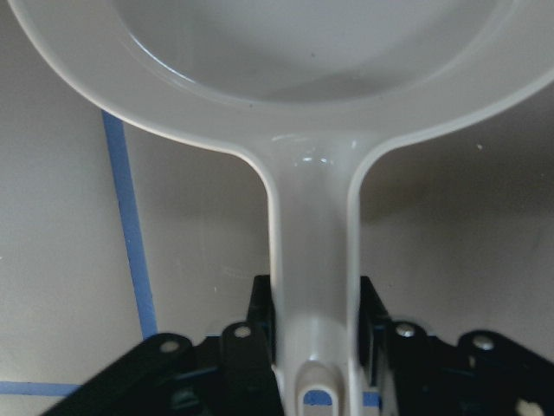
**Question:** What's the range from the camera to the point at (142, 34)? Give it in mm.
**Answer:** I'd say 181 mm.

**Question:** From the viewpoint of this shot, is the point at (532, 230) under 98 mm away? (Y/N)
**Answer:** N

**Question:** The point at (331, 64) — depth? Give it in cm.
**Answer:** That's 18.1 cm.

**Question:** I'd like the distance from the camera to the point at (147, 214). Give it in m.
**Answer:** The camera is 0.210 m from the point at (147, 214).

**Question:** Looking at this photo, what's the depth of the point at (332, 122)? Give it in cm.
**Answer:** Depth: 17.3 cm.

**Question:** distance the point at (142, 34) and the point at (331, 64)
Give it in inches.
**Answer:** Looks like 3.4 in.

